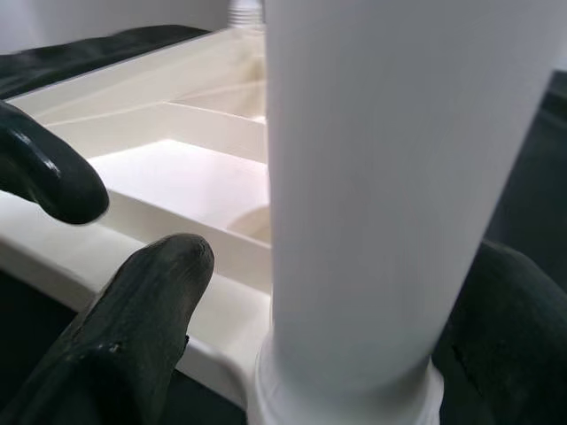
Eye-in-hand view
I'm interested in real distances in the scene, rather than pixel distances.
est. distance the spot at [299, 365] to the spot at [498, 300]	4.0 centimetres.
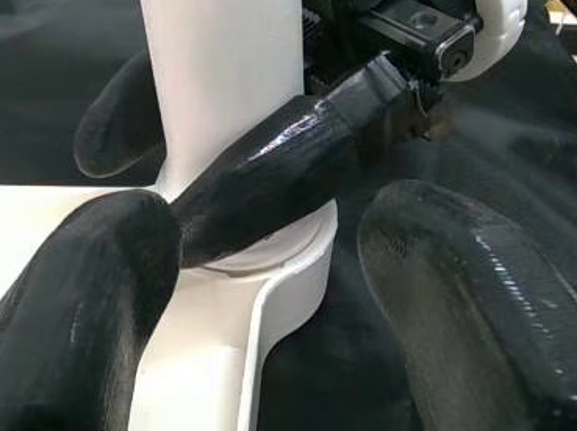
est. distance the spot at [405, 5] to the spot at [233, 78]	5.0 centimetres.
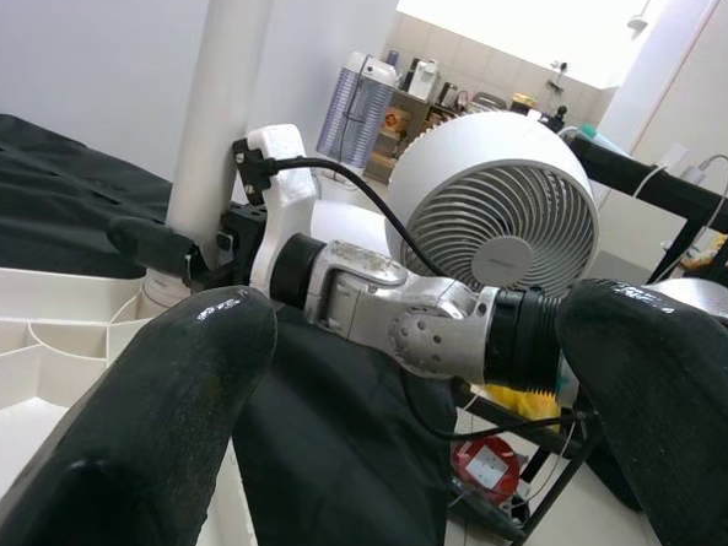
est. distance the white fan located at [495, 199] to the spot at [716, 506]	49.1 centimetres.
